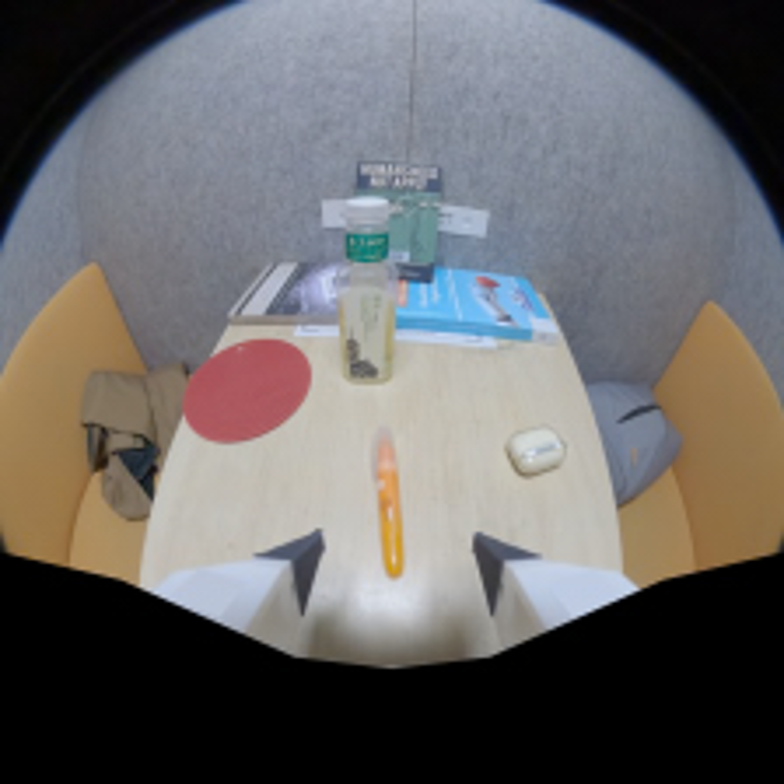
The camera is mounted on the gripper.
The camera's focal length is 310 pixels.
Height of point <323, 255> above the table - 3.8 centimetres
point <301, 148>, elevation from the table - 26.1 centimetres
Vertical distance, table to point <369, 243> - 16.3 centimetres
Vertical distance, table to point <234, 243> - 8.1 centimetres
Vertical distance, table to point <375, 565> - 0.0 centimetres
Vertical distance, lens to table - 25.3 centimetres
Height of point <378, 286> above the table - 12.1 centimetres
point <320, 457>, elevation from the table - 0.0 centimetres
